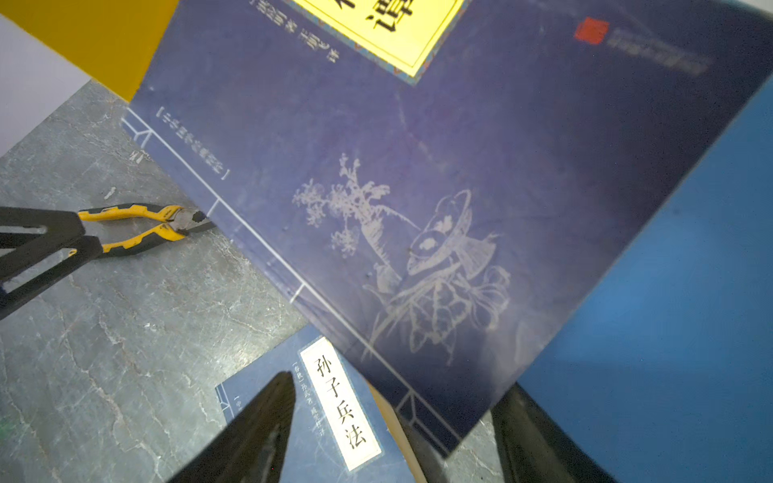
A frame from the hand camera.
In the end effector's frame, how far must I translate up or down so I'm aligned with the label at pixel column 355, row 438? 14 cm down
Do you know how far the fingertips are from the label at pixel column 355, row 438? 16 cm
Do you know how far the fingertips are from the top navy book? 8 cm
